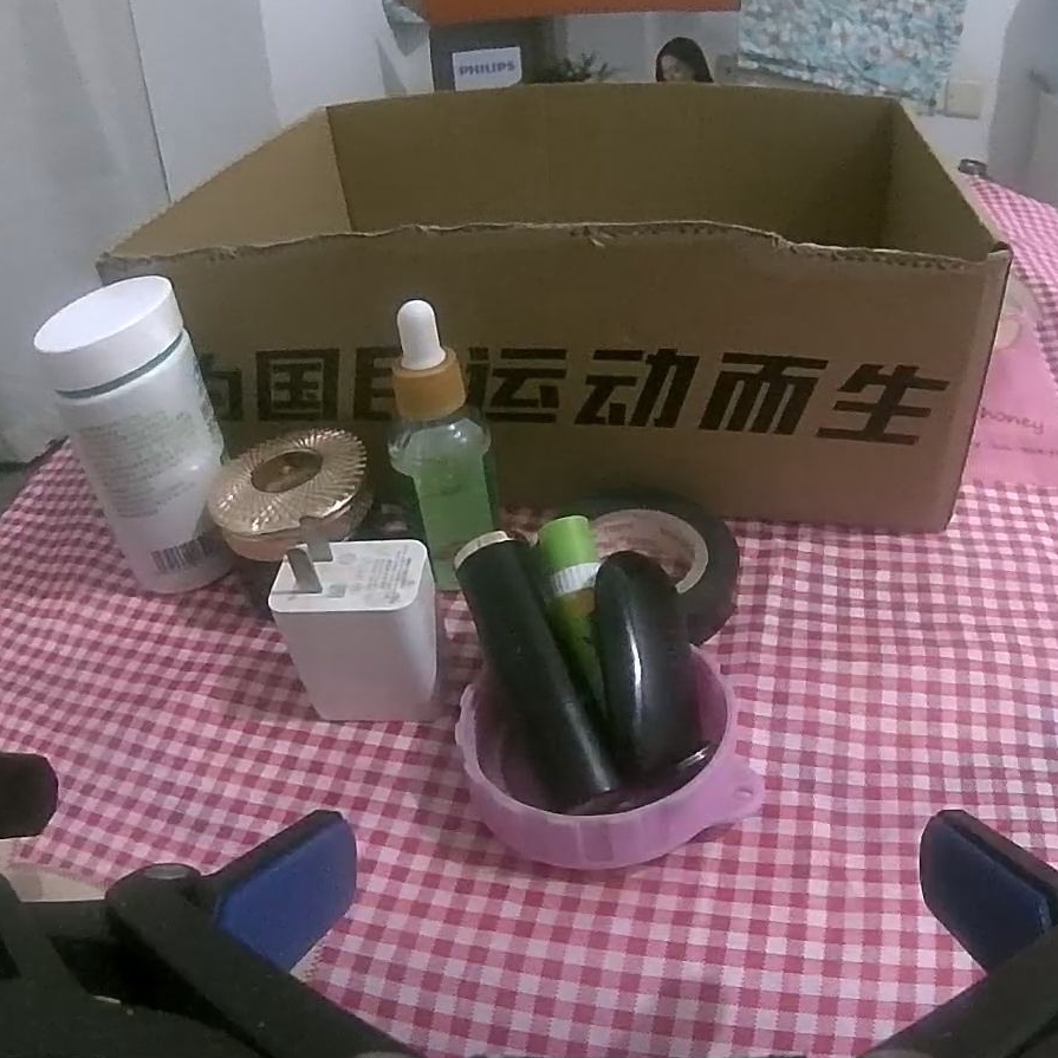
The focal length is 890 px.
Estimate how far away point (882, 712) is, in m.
0.258
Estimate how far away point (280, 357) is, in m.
0.286
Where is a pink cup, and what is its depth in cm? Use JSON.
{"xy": [599, 809], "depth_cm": 21.6}
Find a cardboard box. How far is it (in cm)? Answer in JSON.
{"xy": [599, 370], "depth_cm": 28.1}
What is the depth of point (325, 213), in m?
0.434
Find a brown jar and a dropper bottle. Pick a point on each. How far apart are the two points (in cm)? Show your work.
Brown jar: at (291, 500), depth ~ 26.7 cm
Dropper bottle: at (439, 447), depth ~ 26.4 cm
Offset across the image ~ 5.2 cm
Depth offset = 26.7 - 26.4 = 0.3 cm
Straight-line distance = sqrt(offset across the image**2 + depth offset**2) = sqrt(5.2**2 + 0.3**2) = 5.2 cm
